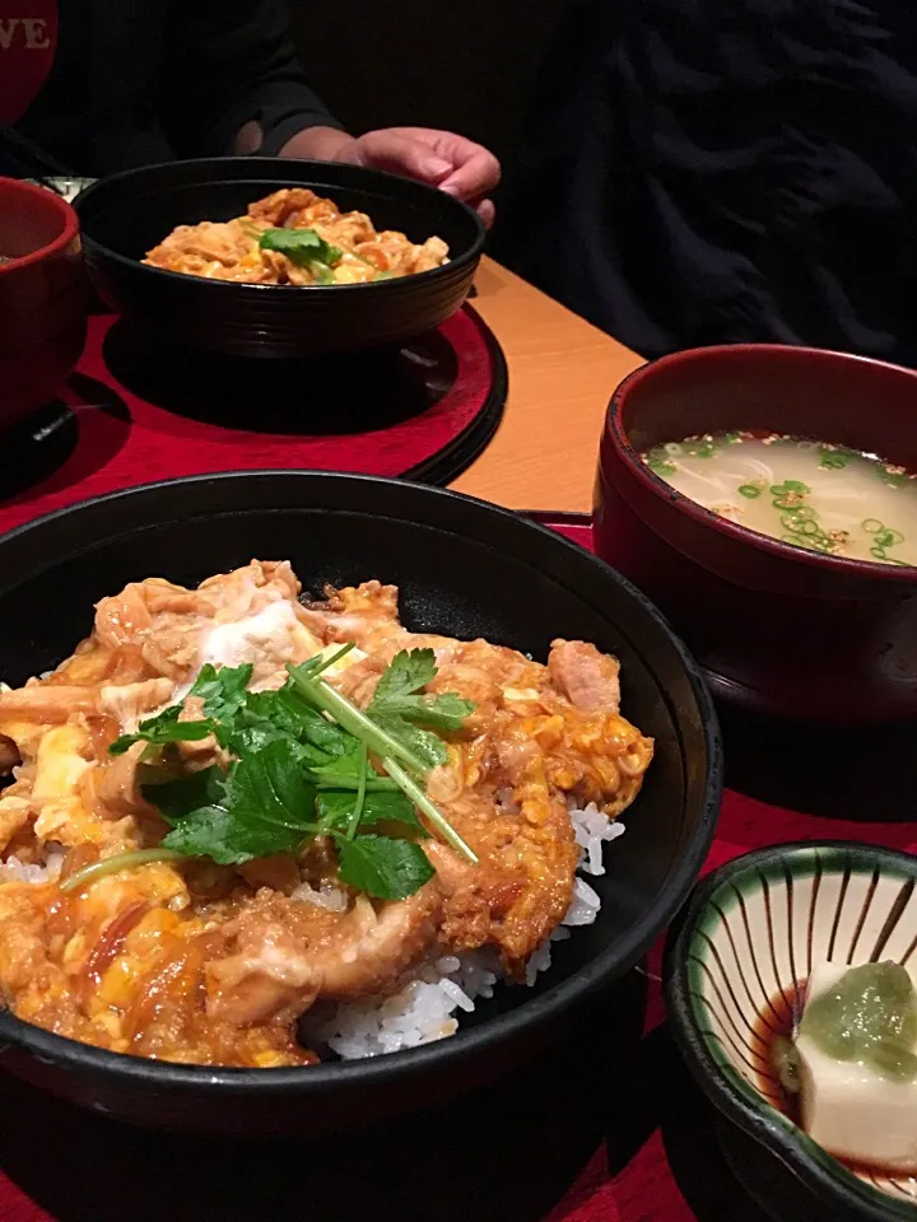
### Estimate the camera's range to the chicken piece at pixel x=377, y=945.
32.2 centimeters

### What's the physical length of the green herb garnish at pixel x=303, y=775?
9.3 centimeters

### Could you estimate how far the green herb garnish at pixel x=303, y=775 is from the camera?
33.6 centimeters

